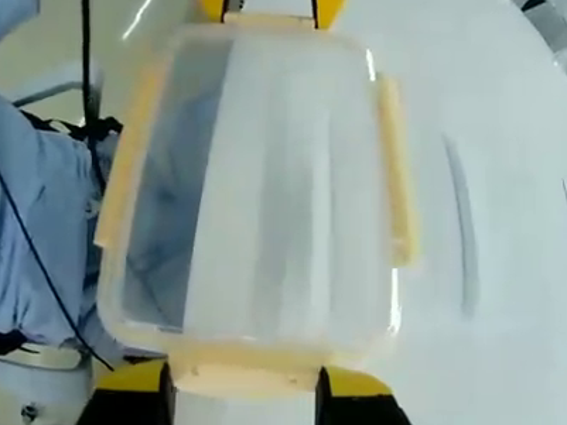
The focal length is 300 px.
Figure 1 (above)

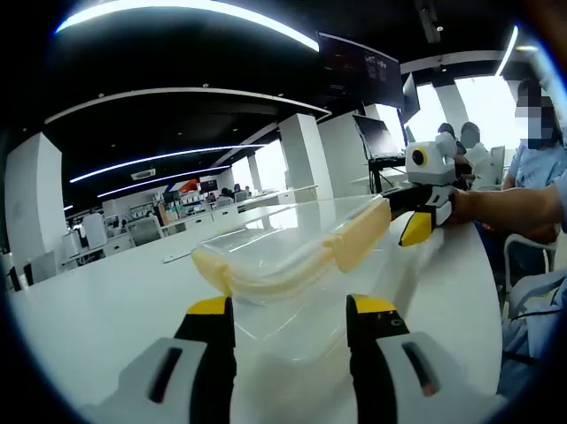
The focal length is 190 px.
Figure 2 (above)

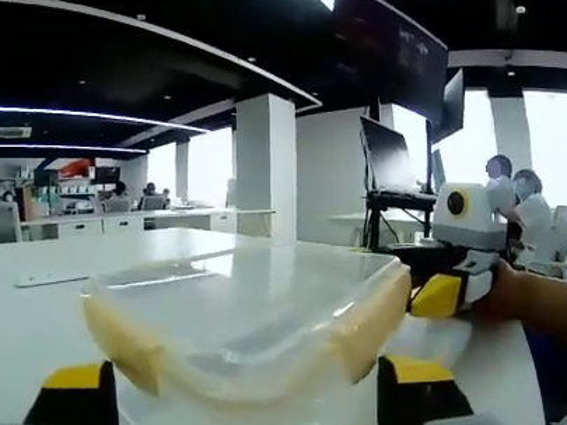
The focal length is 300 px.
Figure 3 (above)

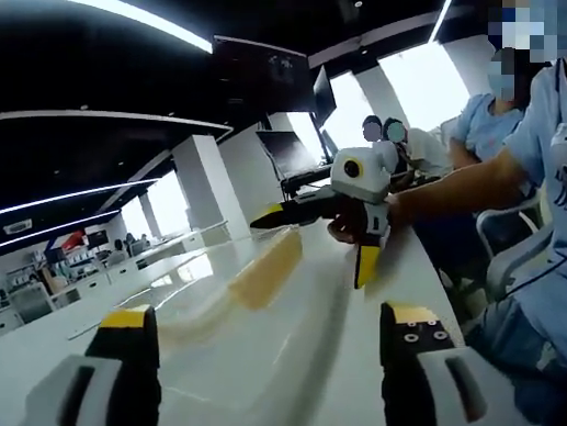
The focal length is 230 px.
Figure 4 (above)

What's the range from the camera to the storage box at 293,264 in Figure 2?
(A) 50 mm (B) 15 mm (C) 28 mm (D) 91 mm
(D) 91 mm

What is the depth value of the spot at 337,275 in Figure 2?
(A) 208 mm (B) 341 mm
(A) 208 mm

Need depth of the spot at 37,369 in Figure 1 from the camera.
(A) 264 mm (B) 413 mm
(A) 264 mm

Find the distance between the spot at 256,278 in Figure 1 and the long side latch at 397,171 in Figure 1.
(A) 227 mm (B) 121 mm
(B) 121 mm

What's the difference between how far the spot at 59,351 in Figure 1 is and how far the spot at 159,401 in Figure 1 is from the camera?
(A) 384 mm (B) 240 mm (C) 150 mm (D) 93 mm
(B) 240 mm

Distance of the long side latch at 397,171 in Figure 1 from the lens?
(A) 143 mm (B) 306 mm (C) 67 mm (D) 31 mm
(A) 143 mm

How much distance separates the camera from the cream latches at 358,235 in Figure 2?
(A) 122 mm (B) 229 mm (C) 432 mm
(A) 122 mm

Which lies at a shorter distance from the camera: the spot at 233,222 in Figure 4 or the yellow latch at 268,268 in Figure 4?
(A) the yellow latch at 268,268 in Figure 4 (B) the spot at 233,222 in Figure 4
(A) the yellow latch at 268,268 in Figure 4

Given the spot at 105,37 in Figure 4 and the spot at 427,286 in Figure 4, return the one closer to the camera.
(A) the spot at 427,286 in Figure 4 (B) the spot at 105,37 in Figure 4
(A) the spot at 427,286 in Figure 4

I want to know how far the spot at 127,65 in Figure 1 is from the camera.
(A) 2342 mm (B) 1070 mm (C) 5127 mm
(B) 1070 mm

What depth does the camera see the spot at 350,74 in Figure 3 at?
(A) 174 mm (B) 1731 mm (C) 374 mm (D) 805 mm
(D) 805 mm

